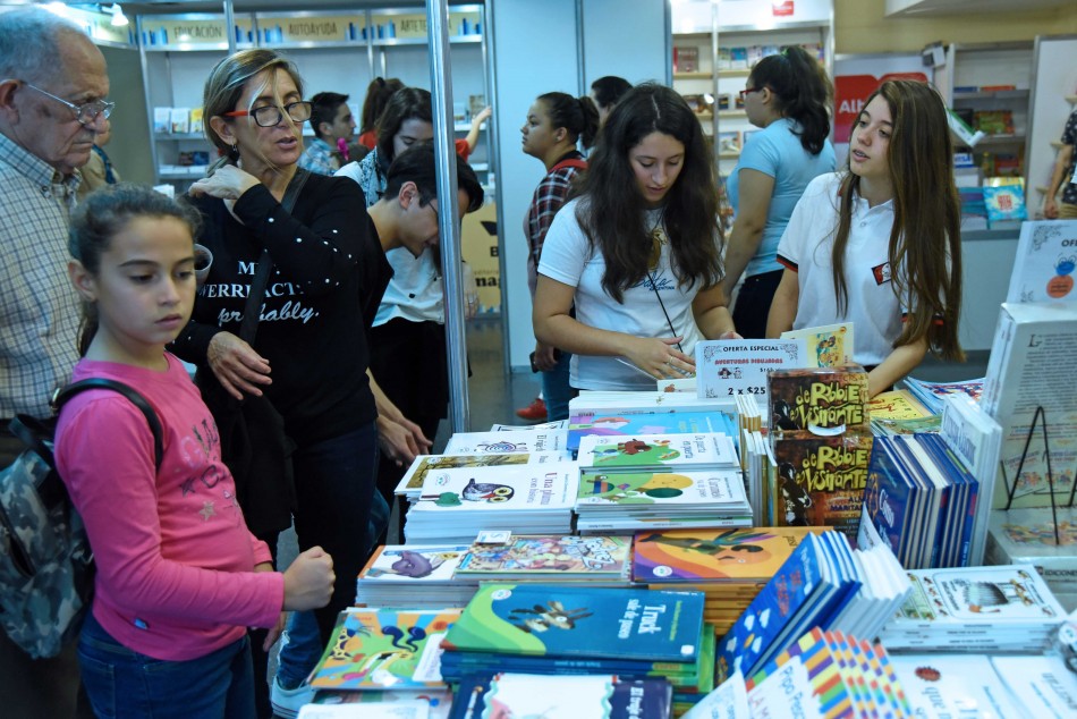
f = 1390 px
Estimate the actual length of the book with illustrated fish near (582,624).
End to end, the book with illustrated fish near (582,624) spans about 0.28 meters.
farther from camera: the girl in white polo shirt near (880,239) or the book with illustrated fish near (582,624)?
Out of the girl in white polo shirt near (880,239) and the book with illustrated fish near (582,624), the one further from the camera is the girl in white polo shirt.
